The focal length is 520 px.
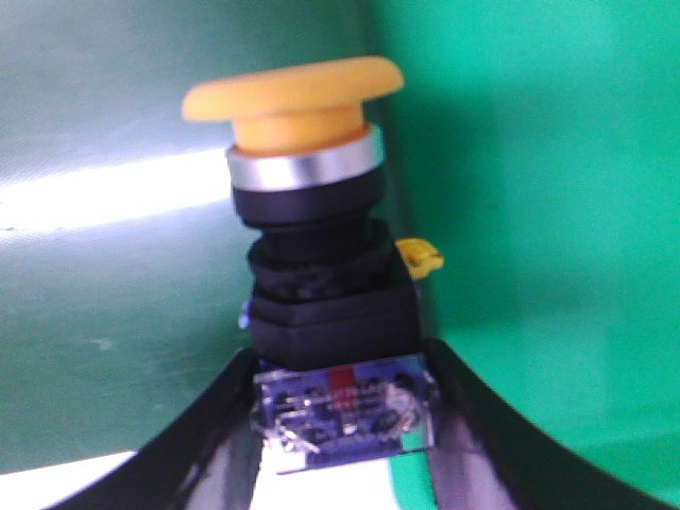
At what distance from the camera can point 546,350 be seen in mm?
219

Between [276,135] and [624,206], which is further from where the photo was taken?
[624,206]

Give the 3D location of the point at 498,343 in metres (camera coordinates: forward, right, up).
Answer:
(0.219, 0.068, -0.042)

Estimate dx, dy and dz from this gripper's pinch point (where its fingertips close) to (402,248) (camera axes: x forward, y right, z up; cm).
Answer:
(1.7, 1.4, 3.1)

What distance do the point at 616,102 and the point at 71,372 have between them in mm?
221

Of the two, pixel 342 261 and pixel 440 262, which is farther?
pixel 440 262

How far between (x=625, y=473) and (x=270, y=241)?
21.8 cm

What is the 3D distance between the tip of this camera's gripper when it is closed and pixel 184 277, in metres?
0.083

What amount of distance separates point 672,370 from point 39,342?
247 mm

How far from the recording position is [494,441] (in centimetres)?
7.5

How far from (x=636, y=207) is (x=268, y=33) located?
15.6 cm

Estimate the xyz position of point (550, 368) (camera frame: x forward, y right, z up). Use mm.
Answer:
(221, 90, -53)

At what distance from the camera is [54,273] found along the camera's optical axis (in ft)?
0.573

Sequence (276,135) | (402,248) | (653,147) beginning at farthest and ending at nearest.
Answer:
1. (653,147)
2. (402,248)
3. (276,135)

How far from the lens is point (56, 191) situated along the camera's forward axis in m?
0.170

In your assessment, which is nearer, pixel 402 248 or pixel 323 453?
pixel 323 453

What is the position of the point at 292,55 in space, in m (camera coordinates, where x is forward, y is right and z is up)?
(0.165, -0.014, 0.059)

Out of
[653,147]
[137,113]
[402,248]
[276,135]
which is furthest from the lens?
[653,147]

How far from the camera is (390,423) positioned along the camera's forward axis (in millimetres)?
105

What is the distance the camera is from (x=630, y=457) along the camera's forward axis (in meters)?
0.232

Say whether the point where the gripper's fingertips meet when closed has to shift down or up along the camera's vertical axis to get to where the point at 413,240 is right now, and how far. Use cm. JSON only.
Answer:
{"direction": "up", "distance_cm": 3.2}

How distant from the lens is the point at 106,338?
179 mm

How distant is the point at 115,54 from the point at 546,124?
6.04 inches

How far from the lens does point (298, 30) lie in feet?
0.536

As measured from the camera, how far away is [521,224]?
8.19 inches

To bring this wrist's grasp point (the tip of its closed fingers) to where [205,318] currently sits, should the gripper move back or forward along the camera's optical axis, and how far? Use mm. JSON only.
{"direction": "forward", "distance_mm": 63}
